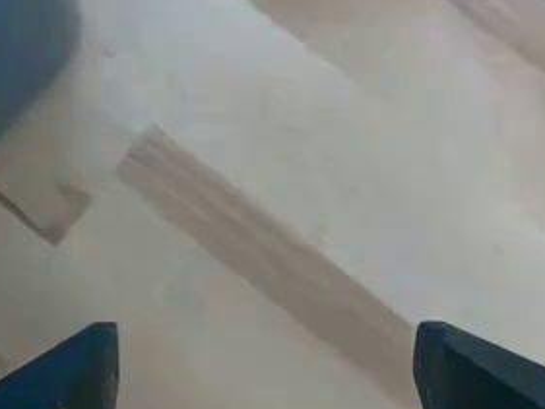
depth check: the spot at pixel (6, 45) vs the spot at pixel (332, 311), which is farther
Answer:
the spot at pixel (332, 311)
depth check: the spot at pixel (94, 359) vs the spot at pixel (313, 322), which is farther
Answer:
the spot at pixel (313, 322)
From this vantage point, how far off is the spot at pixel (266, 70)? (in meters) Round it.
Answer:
approximately 0.18 metres
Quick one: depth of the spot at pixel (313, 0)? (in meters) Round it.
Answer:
approximately 0.19 metres
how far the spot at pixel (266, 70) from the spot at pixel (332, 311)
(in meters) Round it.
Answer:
approximately 0.07 metres
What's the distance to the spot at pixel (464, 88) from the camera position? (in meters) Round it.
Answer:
approximately 0.19 metres
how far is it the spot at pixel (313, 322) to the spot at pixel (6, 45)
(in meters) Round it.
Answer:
approximately 0.10 metres
